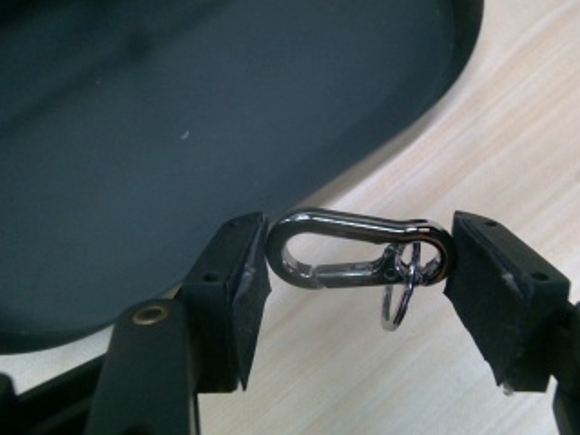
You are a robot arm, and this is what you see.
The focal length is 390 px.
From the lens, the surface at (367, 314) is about 18.9 centimetres away.
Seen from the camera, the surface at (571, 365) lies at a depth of 6.3 centimetres.
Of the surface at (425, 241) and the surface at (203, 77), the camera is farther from the surface at (203, 77).
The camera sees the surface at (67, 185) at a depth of 19.0 centimetres.
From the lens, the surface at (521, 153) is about 19.7 centimetres away.
